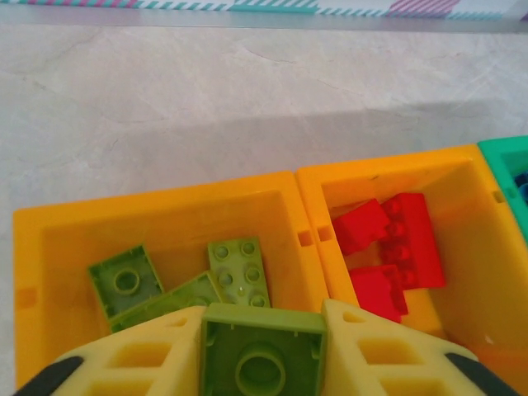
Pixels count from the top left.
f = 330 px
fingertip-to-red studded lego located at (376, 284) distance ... 0.092 meters
